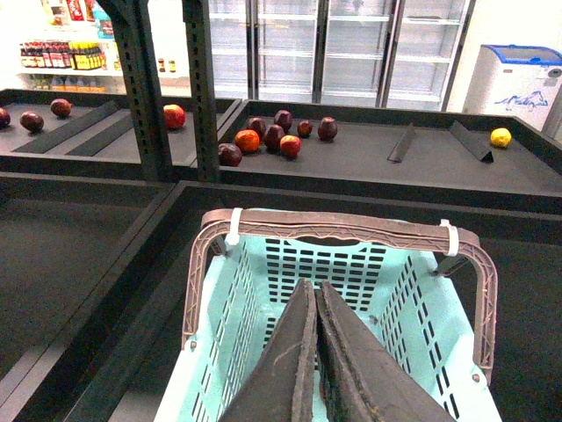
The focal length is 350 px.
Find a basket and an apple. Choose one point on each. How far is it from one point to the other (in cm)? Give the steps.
Basket: pixel (408, 305), depth ≈ 48.3 cm
Apple: pixel (291, 142), depth ≈ 117.8 cm
Difference in the image plane ≈ 39.4 cm
Depth difference = 117.8 − 48.3 = 69.5 cm
Distance = √(difference in the image plane² + depth difference²) = √(39.4² + 69.5²) = 79.9 cm
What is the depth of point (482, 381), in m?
0.310
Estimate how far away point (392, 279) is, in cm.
54.7
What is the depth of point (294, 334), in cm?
7.7
